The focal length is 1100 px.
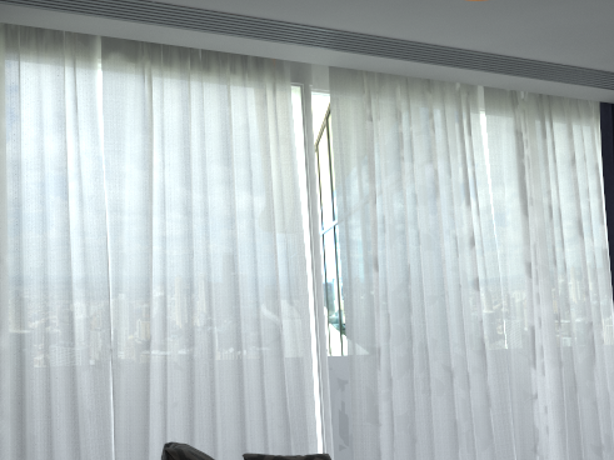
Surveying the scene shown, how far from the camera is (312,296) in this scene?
18.8 feet

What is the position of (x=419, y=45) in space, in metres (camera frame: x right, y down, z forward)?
(0.55, -0.91, 5.48)

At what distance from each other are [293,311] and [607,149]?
2.59m

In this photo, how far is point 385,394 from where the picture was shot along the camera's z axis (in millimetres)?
5745

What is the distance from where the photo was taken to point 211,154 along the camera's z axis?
214 inches

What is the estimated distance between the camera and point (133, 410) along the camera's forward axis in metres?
4.96

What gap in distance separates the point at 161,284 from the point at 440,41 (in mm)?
1807

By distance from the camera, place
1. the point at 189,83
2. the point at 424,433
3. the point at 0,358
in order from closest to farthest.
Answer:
1. the point at 0,358
2. the point at 189,83
3. the point at 424,433

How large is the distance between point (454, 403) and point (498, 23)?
2.02 meters

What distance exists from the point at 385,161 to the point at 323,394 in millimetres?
1297

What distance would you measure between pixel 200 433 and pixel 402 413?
3.86 feet

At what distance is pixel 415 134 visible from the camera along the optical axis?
20.2 ft

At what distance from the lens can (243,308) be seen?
5407 millimetres

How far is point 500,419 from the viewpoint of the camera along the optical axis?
6.19 m

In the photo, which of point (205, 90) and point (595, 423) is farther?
point (595, 423)

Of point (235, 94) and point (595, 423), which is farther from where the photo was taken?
point (595, 423)

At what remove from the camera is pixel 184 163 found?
5.24 meters

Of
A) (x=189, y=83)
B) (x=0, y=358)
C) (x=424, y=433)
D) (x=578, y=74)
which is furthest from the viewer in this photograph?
(x=578, y=74)

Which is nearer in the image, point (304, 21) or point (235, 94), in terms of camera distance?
point (304, 21)

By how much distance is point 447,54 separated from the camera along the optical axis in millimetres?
5667

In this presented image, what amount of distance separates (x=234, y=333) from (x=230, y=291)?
0.65 feet

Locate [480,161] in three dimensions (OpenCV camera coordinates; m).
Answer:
(0.98, -0.39, 6.36)

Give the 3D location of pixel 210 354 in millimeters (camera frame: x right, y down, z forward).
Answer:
(-456, 586, 5205)
